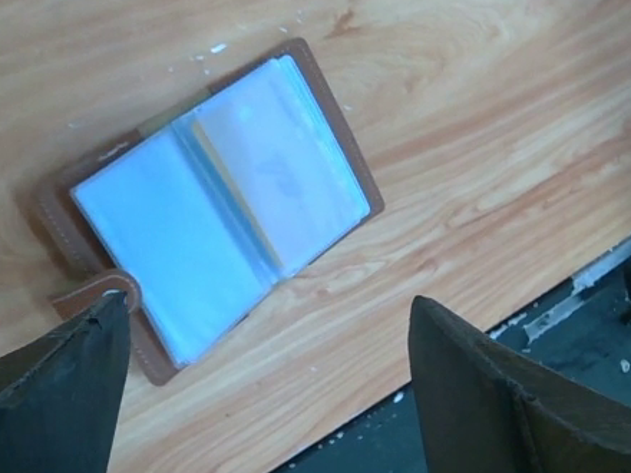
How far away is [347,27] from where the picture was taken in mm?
336

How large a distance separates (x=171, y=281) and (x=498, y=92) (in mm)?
241

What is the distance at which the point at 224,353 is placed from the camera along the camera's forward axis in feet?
1.01

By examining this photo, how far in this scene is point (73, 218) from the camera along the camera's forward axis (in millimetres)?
253

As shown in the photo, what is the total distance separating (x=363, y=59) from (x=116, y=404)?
0.26 m

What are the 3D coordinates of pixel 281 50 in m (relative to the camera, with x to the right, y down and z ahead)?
(-0.018, -0.094, 0.313)

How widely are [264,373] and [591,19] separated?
0.33 meters

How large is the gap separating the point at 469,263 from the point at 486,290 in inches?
0.90

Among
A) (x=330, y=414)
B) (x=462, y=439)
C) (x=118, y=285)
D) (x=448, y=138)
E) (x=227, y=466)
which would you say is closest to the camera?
(x=462, y=439)

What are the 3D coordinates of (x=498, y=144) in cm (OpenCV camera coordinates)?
(11.3, -5.8, 39.4)

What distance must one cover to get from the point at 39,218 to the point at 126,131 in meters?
0.06

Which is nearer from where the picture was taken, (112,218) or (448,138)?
(112,218)

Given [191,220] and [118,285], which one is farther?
[191,220]

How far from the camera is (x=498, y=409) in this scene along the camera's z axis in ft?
0.30

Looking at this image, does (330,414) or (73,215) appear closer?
(73,215)

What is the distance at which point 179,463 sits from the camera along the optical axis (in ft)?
0.98

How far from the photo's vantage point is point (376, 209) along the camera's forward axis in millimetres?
339

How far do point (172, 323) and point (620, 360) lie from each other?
0.33m

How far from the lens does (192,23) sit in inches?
11.51

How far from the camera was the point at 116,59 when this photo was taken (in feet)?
0.90

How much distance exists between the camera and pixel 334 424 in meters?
0.34

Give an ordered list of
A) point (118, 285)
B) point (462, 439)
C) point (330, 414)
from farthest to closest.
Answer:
point (330, 414) > point (118, 285) > point (462, 439)

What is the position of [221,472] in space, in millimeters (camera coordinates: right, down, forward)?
(-48, 119, 310)
